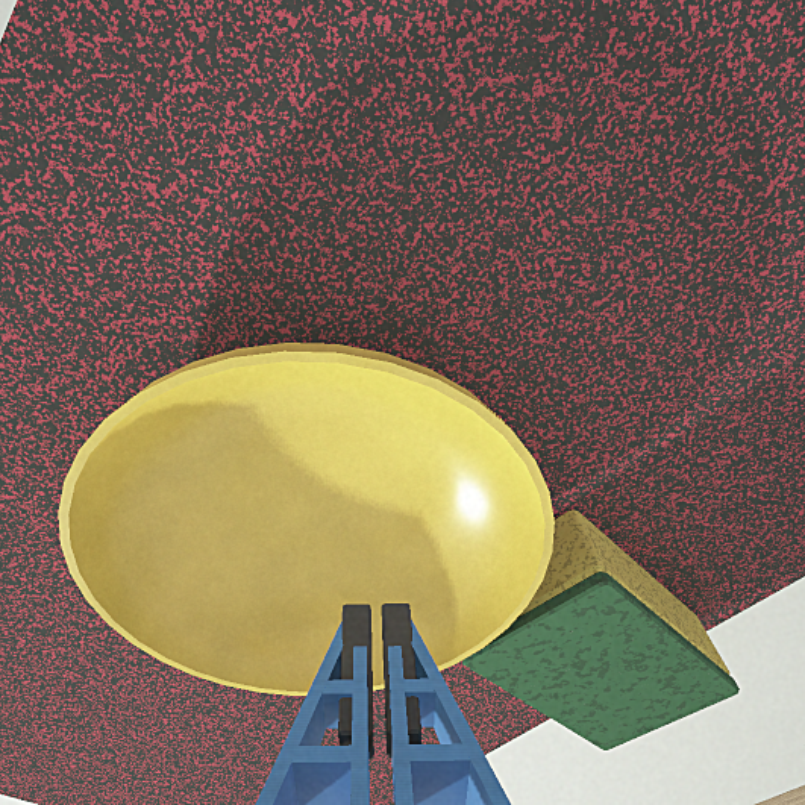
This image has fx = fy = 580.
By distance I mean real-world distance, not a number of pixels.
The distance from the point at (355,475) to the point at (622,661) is 12.9 centimetres.
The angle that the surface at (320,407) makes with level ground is 2 deg.
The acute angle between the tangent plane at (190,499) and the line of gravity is 62 deg.
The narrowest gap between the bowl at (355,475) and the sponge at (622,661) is 0.5 centimetres.
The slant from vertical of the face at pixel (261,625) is 42 deg.
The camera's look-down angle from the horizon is 56 deg.
